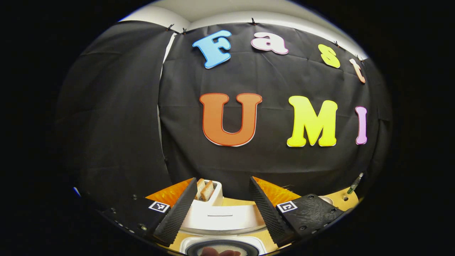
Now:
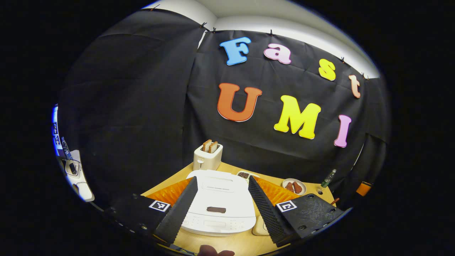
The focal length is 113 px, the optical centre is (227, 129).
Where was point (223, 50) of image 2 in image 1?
[197, 51]
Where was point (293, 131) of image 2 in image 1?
[312, 142]
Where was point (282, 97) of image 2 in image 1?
[290, 99]
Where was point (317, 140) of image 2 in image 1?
[339, 145]
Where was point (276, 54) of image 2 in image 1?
[267, 43]
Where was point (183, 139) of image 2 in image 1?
[172, 174]
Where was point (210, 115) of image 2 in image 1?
[196, 143]
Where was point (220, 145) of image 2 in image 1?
[217, 184]
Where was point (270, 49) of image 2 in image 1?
[258, 39]
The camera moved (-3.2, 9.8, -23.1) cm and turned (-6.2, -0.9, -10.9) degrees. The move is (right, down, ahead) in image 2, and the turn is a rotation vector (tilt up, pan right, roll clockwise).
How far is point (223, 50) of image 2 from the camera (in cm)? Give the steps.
Same point in image 1: (197, 51)
Lens distortion: too large to triangulate
Depth by eye ≈ 70.3 cm
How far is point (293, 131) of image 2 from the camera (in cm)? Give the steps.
Same point in image 1: (312, 142)
Lens distortion: too large to triangulate
Depth by eye ≈ 69.8 cm
